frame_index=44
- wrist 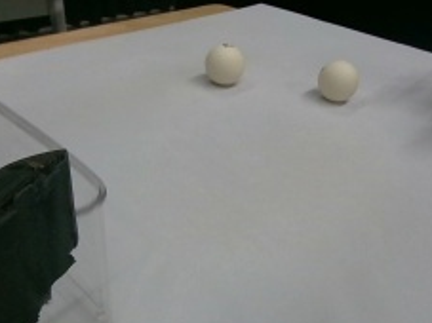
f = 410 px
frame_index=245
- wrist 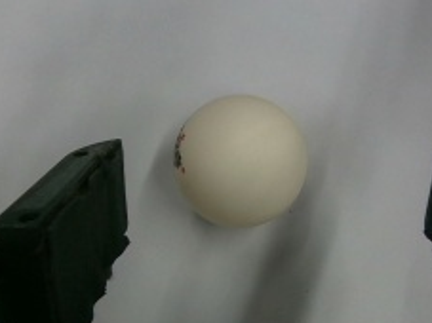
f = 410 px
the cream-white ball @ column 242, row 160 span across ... 1.5 inches
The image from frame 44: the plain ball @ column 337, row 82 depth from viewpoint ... 15.6 inches
